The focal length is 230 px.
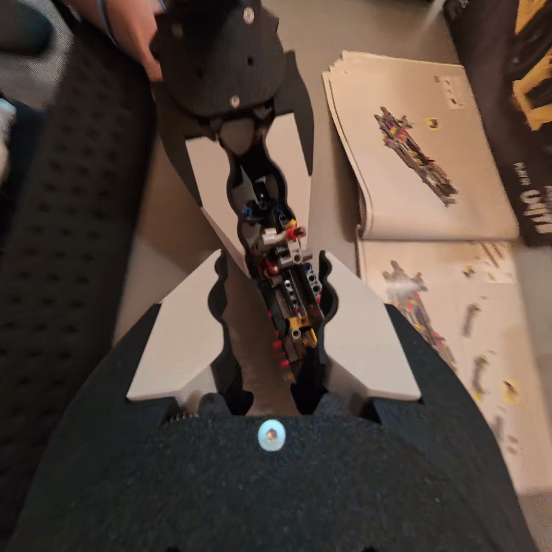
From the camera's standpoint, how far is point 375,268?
258 mm

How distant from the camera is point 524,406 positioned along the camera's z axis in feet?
0.805

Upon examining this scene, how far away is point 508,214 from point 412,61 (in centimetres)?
25.0

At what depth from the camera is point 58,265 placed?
8.16 inches

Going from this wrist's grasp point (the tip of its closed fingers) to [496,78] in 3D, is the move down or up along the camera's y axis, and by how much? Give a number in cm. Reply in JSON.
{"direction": "up", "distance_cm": 23.7}

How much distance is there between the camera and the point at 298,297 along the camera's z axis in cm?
17.4

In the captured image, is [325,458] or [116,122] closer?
[325,458]

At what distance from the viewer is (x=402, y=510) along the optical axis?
40 mm

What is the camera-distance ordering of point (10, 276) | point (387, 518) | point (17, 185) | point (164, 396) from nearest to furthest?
point (387, 518) → point (164, 396) → point (10, 276) → point (17, 185)

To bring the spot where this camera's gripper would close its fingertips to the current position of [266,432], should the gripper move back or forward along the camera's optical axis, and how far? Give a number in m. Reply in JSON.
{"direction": "back", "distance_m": 0.101}

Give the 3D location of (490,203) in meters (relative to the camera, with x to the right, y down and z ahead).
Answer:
(0.259, -0.088, 0.280)

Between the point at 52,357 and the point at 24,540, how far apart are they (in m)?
0.211

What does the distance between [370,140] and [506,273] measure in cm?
22.6

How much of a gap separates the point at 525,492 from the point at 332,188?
1.207 ft

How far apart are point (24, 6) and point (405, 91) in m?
0.507

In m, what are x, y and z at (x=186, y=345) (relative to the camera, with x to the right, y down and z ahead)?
(-0.029, 0.022, 0.075)

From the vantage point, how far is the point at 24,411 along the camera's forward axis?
18.5 centimetres

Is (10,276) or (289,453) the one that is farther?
(10,276)

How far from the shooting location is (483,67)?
0.308 m

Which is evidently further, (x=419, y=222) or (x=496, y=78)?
(x=496, y=78)

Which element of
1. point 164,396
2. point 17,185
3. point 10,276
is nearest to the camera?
point 164,396

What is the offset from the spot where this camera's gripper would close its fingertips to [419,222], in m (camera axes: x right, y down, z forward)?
(0.158, -0.043, 0.101)

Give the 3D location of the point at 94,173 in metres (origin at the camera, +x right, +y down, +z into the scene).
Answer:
(-0.178, -0.100, 0.226)

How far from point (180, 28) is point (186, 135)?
0.051 metres

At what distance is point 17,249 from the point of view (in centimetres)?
20.6

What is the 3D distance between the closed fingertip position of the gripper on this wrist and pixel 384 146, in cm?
24.0

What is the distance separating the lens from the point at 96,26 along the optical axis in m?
0.244
